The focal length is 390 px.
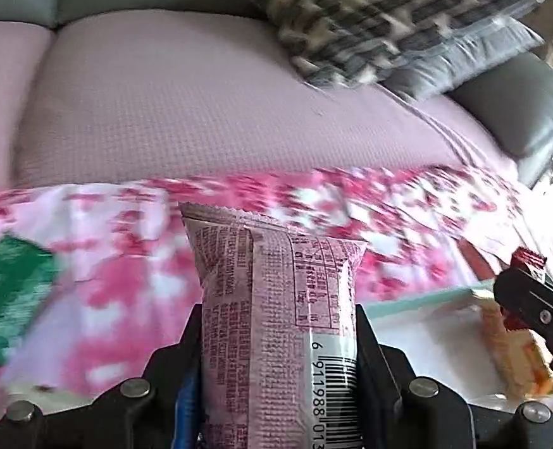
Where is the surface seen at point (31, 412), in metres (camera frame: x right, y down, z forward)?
(-0.053, 0.041, 0.065)

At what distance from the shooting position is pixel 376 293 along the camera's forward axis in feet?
0.883

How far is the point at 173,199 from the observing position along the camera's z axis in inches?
11.42

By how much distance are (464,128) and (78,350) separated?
63.0 centimetres

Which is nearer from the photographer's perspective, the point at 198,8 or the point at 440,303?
the point at 440,303

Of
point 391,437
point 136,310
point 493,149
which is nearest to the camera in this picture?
point 391,437

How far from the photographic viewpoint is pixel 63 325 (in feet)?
0.620

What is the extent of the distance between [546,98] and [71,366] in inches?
32.50

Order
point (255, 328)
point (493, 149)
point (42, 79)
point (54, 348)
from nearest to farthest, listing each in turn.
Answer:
point (255, 328), point (54, 348), point (42, 79), point (493, 149)

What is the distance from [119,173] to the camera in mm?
314

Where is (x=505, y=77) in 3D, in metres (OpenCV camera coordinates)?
(0.446, -0.283, 0.621)

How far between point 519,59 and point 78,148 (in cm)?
79.2

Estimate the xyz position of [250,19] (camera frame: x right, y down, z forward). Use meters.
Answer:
(-0.053, -0.412, 0.707)

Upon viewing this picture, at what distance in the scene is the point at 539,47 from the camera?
732 mm

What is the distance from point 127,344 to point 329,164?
272 millimetres

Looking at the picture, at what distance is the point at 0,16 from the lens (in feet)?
1.794

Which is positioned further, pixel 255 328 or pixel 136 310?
pixel 136 310

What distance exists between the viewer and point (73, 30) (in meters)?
0.588

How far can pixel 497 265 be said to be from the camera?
1.111 ft

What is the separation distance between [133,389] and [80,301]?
15.1 centimetres

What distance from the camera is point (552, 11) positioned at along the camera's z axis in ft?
2.228

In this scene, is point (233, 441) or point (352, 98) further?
point (352, 98)

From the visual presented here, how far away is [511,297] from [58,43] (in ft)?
2.413
